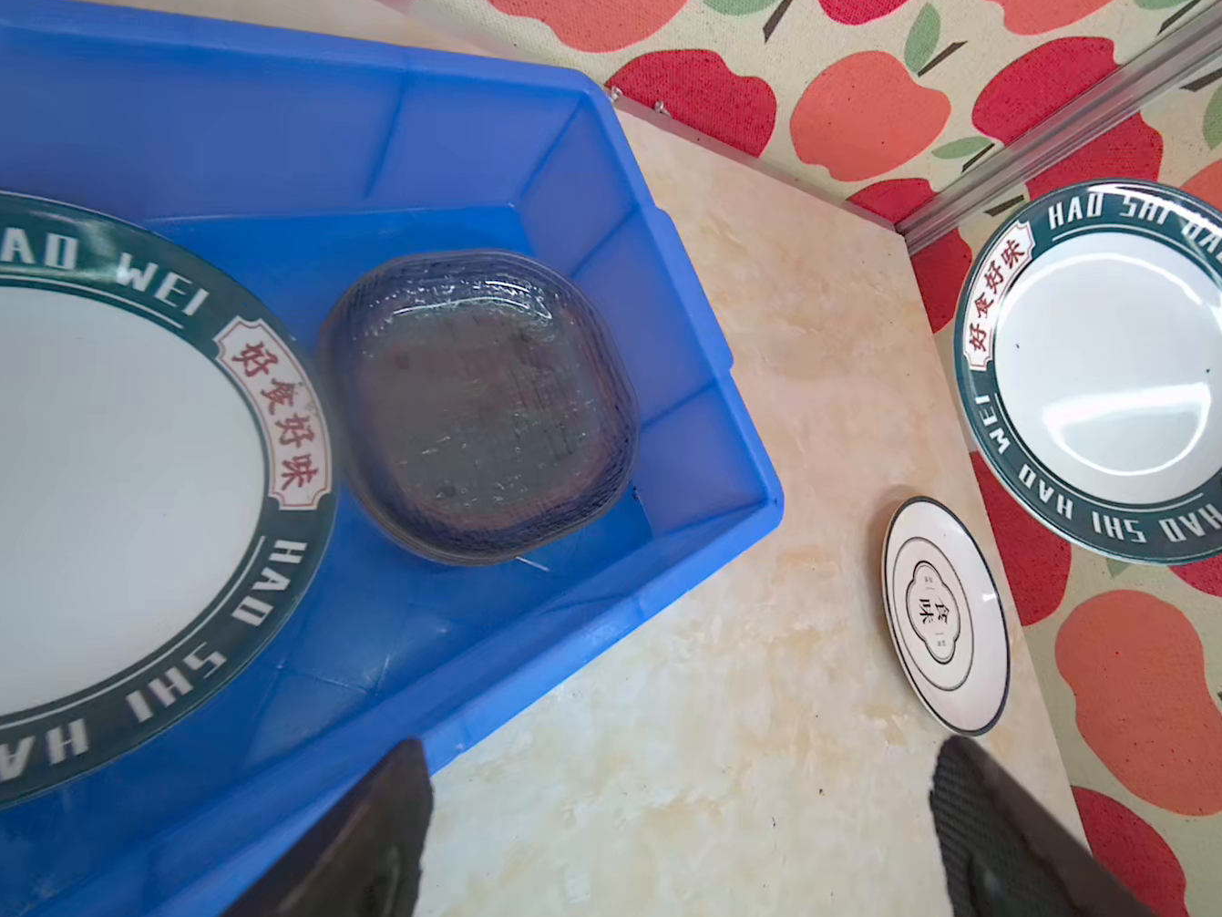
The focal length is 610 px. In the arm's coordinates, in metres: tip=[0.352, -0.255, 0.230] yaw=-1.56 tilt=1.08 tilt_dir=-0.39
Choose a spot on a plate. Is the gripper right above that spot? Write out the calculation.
Plate: at (82, 474)
Where the gripper would land: (360, 763)
Error right in the image ≈ -0.110 m
Error up in the image ≈ 0.079 m
Image right, in the arm's axes = (cos(yaw), sin(yaw)) = (cos(-1.56), sin(-1.56)) = (0.011, -1.000)
Image up, in the arm's axes = (-sin(yaw), cos(yaw)) = (1.000, 0.011)
Move = error right × image right + error up × image up = -0.110 × (0.011, -1.000) + 0.079 × (1.000, 0.011) = (0.078, 0.111) m
New position = tip + move = (0.352, -0.255) + (0.078, 0.111) = (0.430, -0.144) m
Distance to move = √(0.078² + 0.111²) = 0.136 m
Lined up (within 0.02 m)? 0.136 ≥ 0.02, so no
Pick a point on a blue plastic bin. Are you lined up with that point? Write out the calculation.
Blue plastic bin: at (307, 155)
Where the gripper would land: (360, 763)
Error right in the image ≈ -0.082 m
Error up in the image ≈ 0.219 m
Image right, in the arm's axes = (cos(yaw), sin(yaw)) = (cos(-1.56), sin(-1.56)) = (0.011, -1.000)
Image up, in the arm's axes = (-sin(yaw), cos(yaw)) = (1.000, 0.011)
Move = error right × image right + error up × image up = -0.082 × (0.011, -1.000) + 0.219 × (1.000, 0.011) = (0.218, 0.084) m
New position = tip + move = (0.352, -0.255) + (0.218, 0.084) = (0.570, -0.171) m
Distance to move = √(0.218² + 0.084²) = 0.234 m
Lined up (within 0.02 m)? 0.234 ≥ 0.02, so no
